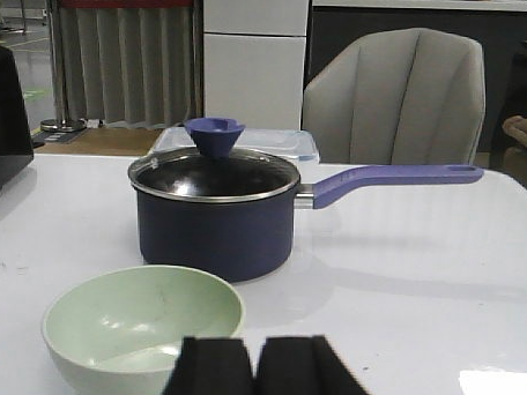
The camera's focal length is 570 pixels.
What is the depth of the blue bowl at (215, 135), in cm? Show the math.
True size ≈ 4.0 cm
Edge pixels: (214, 118), (214, 157)
Size in the image = 157 - 118 = 39 px
Distance from the camera = focal length · true size / size in the image = 570 · 4.0 / 39 = 58.5 cm
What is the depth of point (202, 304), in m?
0.447
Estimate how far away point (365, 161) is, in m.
1.708
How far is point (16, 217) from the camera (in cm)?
68.6
